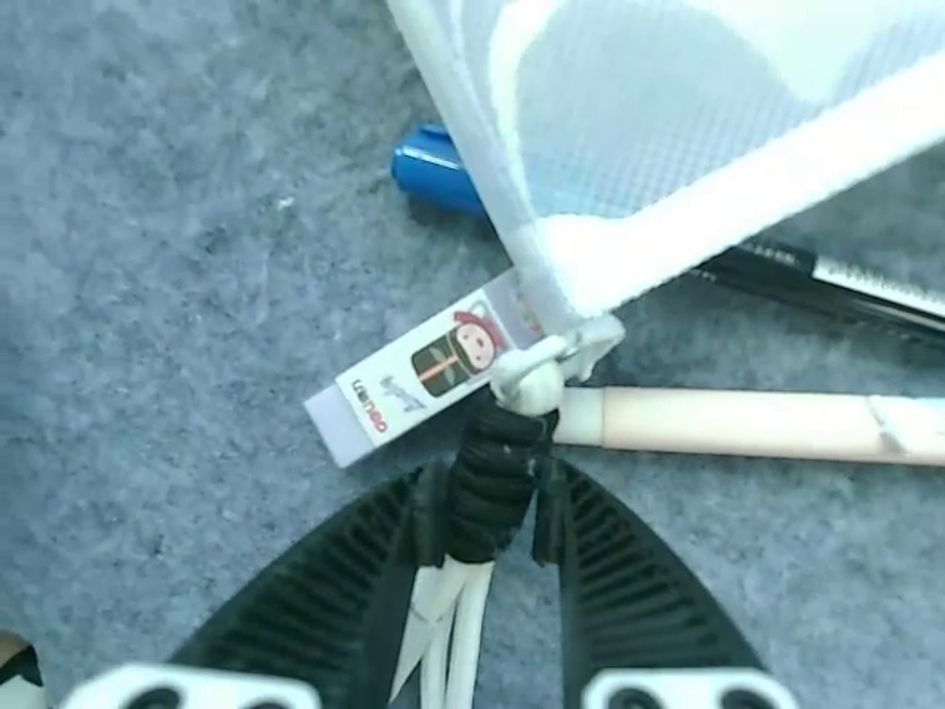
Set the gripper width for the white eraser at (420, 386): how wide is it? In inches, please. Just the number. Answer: 0.6
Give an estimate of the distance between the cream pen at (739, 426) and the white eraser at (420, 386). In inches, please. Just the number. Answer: 2.4
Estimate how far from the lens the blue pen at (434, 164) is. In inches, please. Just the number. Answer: 5.0
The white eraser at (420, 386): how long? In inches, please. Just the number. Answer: 1.9
